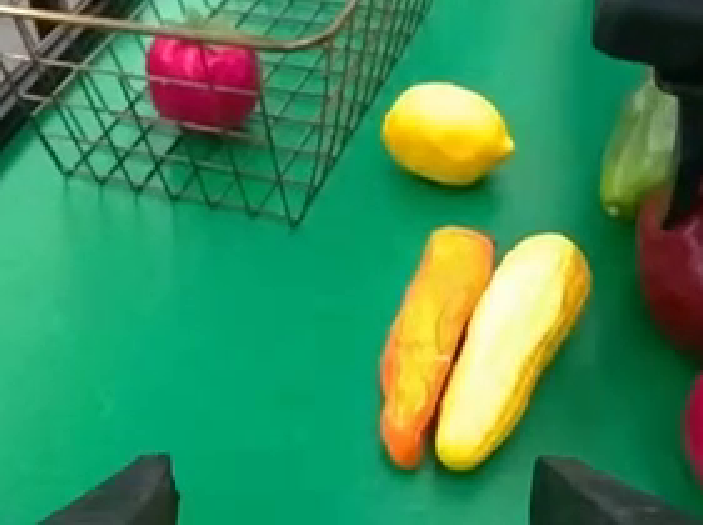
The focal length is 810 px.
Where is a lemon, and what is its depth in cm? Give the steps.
Position in the image: (444, 131)
Endpoints: (393, 107), (501, 161)
Apparent span = sqrt((501 - 393)^2 + (161 - 107)^2) = 121 px
Real span ≈ 6.4 cm
Depth = focal length * real span / apparent span = 810 * 6.4 / 121 = 42.8 cm
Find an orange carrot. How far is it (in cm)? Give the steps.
Position in the image: (456, 263)
Endpoints: (390, 330), (453, 354)
Apparent span = sqrt((453 - 390)^2 + (354 - 330)^2) = 67 px
Real span ≈ 2.9 cm
Depth = focal length * real span / apparent span = 810 * 2.9 / 67 = 35.1 cm
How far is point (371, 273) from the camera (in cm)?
41.8
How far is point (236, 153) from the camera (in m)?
0.49
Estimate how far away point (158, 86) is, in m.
0.47
